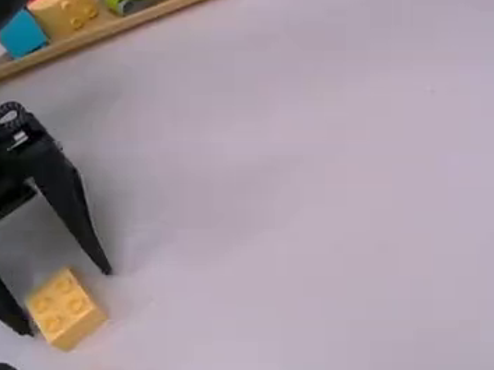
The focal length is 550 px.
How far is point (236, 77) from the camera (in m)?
0.424
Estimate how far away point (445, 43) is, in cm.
41.2
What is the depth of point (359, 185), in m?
0.357
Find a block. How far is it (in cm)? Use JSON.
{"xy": [64, 312], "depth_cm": 31.7}
